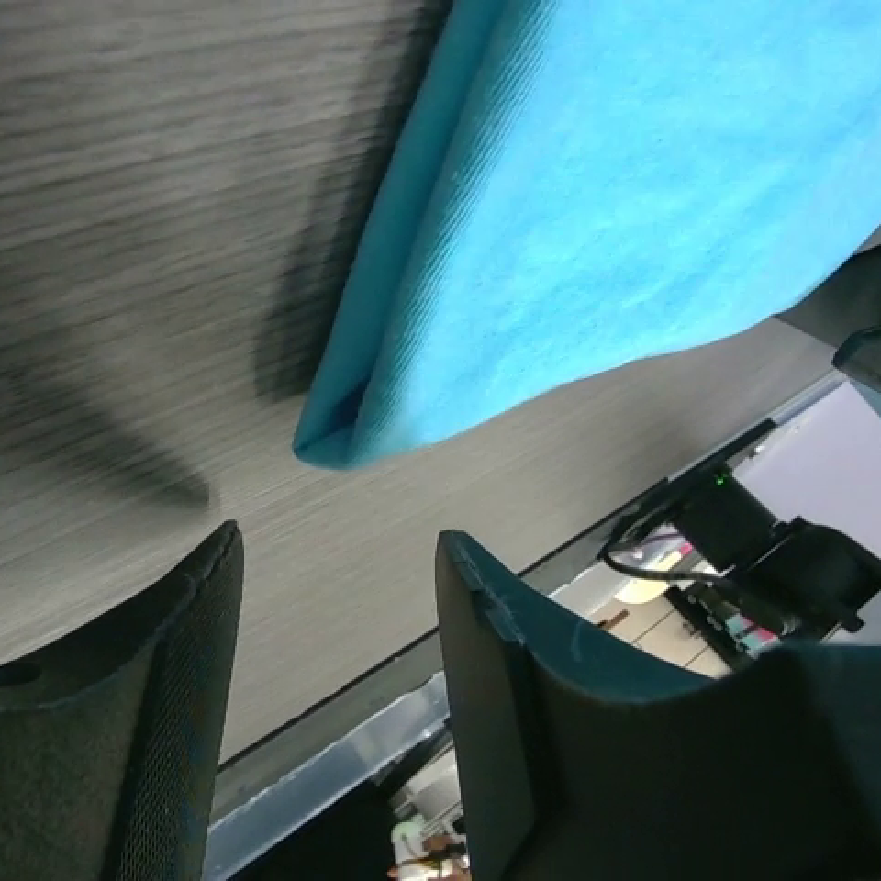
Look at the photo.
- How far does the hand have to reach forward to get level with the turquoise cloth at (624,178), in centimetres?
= 3
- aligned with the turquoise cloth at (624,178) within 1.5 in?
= No
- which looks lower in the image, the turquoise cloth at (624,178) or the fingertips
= The fingertips
